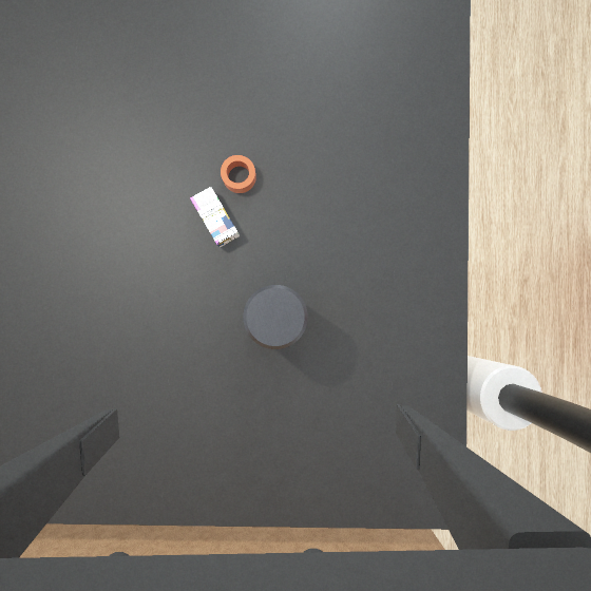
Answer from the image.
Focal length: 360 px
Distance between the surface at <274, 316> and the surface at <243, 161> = 240 mm
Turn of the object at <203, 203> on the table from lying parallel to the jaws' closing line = 60°
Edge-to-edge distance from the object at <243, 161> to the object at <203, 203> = 19 mm
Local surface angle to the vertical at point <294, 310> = 90°
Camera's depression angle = 86°
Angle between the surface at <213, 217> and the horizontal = 0°
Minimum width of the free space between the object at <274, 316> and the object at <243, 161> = 149 mm
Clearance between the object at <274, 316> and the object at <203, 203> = 90 mm
